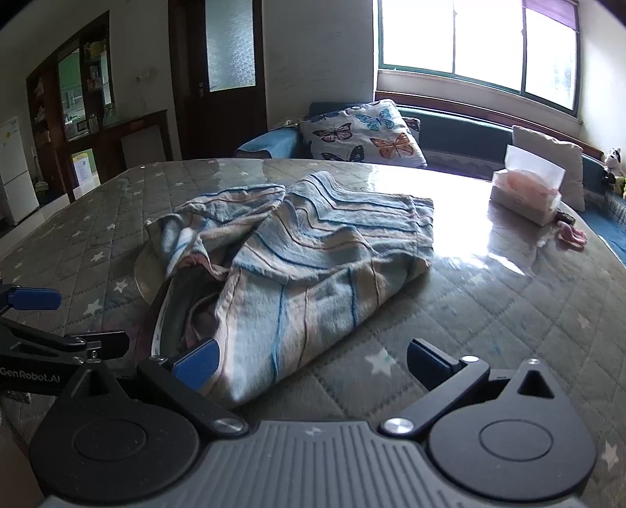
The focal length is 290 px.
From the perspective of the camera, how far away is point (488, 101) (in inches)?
72.51

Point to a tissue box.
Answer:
[526,195]

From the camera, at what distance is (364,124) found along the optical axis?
57.15 inches

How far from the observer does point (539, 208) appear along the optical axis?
0.36m

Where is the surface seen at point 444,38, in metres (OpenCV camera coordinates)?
(1.149, -2.031, 1.729)

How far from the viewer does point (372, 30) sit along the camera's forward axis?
1.40m

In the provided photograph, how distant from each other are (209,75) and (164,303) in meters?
2.71

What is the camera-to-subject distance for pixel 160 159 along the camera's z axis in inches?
91.98

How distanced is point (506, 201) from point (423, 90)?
2174mm

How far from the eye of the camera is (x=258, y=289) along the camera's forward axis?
0.784ft

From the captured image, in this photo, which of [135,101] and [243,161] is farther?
[135,101]

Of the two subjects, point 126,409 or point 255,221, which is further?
point 255,221

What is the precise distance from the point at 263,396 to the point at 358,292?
0.11m

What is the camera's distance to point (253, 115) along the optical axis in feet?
6.80

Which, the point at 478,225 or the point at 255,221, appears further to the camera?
the point at 478,225

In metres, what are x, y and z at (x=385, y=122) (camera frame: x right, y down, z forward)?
(0.409, -0.833, 1.445)

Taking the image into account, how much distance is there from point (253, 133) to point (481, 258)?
2.27 meters

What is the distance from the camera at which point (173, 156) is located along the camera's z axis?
7.553 feet
